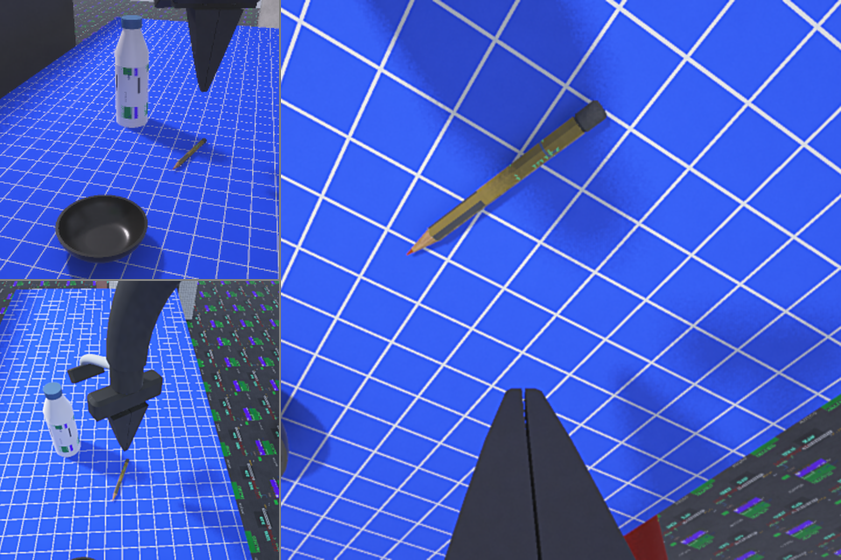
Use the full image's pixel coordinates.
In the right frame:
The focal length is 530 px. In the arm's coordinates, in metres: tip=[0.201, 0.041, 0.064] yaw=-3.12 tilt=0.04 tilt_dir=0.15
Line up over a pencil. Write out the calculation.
Pencil: at (513, 173)
Where the gripper would land: (517, 199)
Gap right in the image ≈ -0.003 m
Gap up in the image ≈ 0.014 m
Image right, in the arm's axes = (cos(yaw), sin(yaw)) = (cos(-3.12), sin(-3.12)) = (-1.000, -0.022)
Image up, in the arm's axes = (-sin(yaw), cos(yaw)) = (0.022, -1.000)
Move = gap right × image right + gap up × image up = -0.003 × (-1.000, -0.022) + 0.014 × (0.022, -1.000) = (0.003, -0.014) m
Target = tip + move = (0.201, 0.041) + (0.003, -0.014) = (0.204, 0.027) m
Length of the move = √(0.003² + (-0.014)²) = 0.014 m
Lined up before moving (within 0.02 m)? 0.014 < 0.02, so yes
